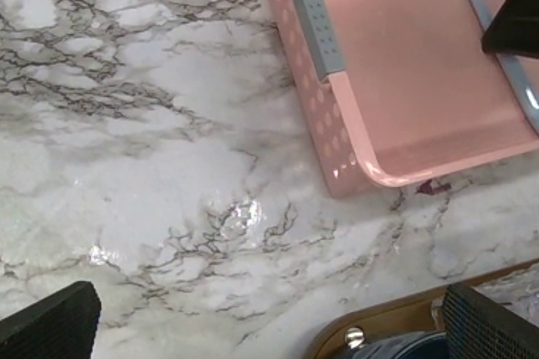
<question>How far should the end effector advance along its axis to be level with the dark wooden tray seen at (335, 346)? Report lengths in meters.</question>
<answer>0.077 m</answer>
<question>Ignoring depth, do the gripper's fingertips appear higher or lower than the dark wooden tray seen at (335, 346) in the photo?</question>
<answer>higher</answer>
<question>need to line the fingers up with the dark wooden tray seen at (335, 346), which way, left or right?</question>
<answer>right</answer>
